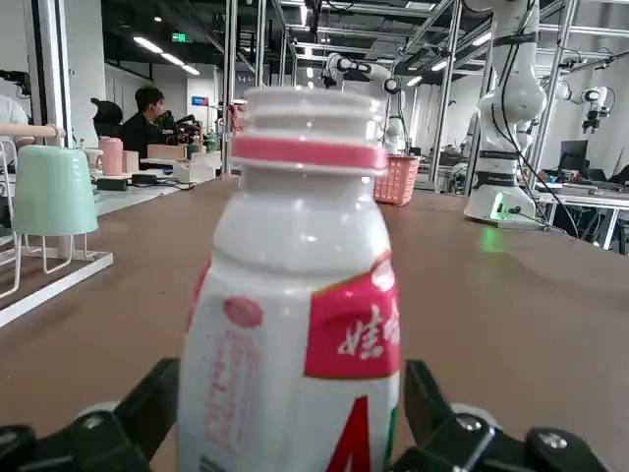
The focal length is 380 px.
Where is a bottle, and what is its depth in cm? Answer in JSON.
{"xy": [289, 383], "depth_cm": 8.4}
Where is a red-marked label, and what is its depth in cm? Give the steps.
Pixel: (355, 317)
Endpoints: (352, 278), (352, 378)
Span in pixels = 378 - 278 = 100 px
Physical span ≈ 2.3 cm
Depth = focal length × physical span / span in pixels = 380 × 2.3 / 100 = 8.7 cm
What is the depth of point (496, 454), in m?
0.090
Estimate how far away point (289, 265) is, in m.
0.084
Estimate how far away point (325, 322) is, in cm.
8.4
